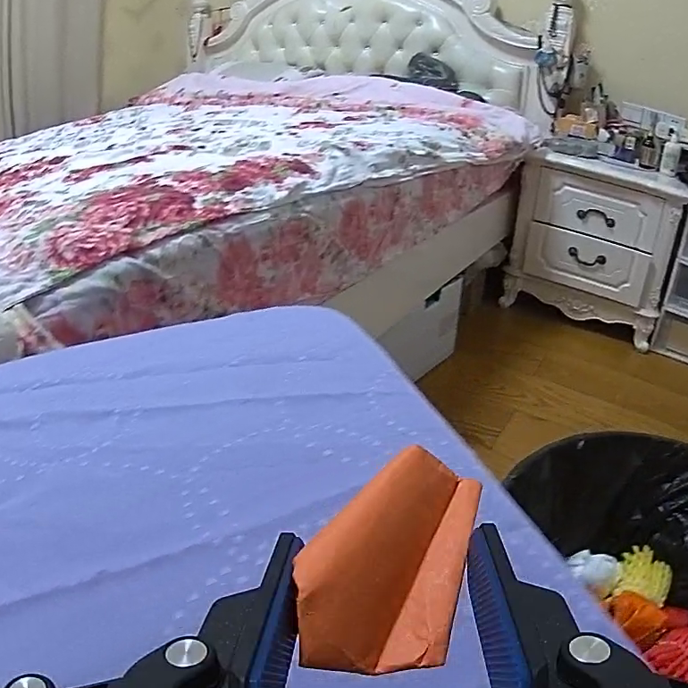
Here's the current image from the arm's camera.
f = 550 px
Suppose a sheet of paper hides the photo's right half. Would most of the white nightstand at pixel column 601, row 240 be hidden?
Yes.
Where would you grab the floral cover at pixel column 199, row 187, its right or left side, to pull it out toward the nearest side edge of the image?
Left.
